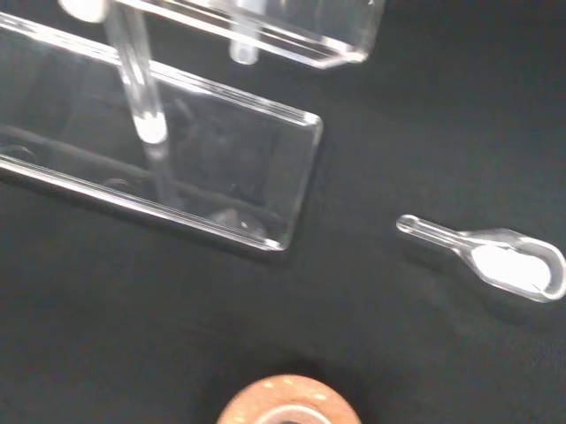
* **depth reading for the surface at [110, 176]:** 326 millimeters.
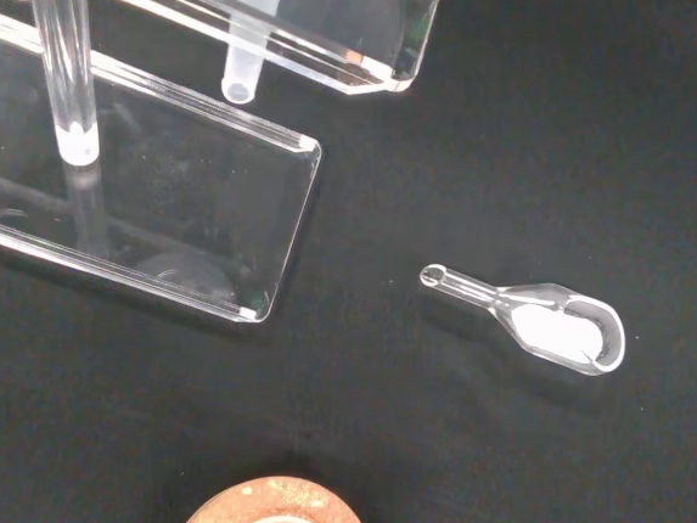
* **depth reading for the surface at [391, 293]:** 352 millimeters.
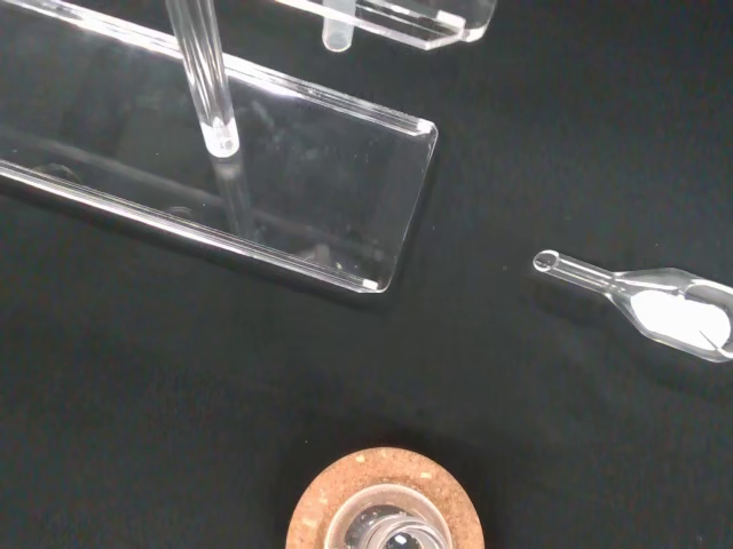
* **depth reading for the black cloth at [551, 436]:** 321 millimeters.
